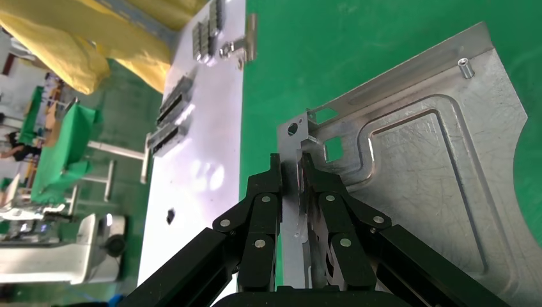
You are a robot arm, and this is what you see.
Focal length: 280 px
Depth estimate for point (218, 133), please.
60.3 cm
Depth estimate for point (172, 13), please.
86.5 cm
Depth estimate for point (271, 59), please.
34.0 cm
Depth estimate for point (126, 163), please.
296.5 cm
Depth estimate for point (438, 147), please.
15.8 cm
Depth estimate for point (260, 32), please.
37.0 cm
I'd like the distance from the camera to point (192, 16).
88.1 cm
